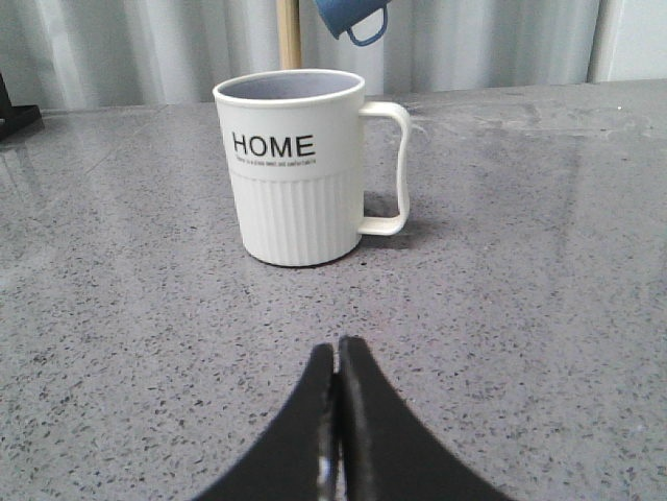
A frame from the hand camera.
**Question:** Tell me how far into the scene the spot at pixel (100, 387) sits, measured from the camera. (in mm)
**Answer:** Roughly 213 mm.

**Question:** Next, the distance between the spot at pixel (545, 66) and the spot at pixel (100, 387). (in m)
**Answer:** Roughly 0.64 m.

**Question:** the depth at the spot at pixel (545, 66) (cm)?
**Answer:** Roughly 65 cm.

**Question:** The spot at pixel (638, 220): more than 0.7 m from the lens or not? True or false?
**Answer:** False.

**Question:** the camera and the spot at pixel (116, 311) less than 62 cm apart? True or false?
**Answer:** True.

